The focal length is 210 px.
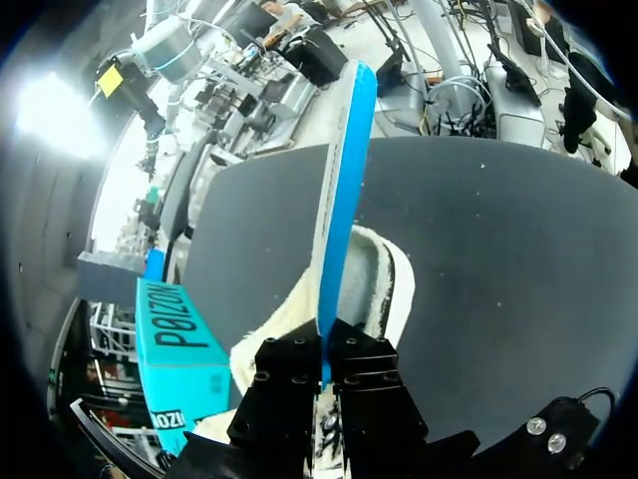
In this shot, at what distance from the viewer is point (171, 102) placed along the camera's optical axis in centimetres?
77.3

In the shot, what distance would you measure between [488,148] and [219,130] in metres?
3.33

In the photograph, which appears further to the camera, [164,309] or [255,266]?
[164,309]

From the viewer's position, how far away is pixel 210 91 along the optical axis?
2.29 meters

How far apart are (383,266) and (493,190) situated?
0.398 feet

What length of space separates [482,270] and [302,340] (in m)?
0.14

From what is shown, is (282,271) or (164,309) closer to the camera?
(282,271)

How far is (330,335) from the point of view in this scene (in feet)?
0.31

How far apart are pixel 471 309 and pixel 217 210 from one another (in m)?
0.53

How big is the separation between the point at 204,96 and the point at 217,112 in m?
0.40

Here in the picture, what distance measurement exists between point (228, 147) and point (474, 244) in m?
3.25

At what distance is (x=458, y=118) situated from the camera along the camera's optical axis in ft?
2.30

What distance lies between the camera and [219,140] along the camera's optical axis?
266.6 cm

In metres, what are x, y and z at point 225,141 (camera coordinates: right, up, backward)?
(-1.511, 1.584, -2.654)

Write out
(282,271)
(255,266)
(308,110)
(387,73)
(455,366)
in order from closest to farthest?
(455,366) < (282,271) < (255,266) < (387,73) < (308,110)

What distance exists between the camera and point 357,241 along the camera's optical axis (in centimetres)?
15.2

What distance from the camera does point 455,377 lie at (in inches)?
4.65

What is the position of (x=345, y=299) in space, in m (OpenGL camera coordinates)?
(0.014, -0.037, -0.142)

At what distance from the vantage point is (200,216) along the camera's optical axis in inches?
21.94

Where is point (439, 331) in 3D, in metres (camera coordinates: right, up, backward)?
(0.089, -0.067, -0.139)

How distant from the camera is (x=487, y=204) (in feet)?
0.44

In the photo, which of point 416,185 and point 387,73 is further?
point 387,73

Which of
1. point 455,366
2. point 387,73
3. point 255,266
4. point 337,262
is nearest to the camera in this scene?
point 337,262
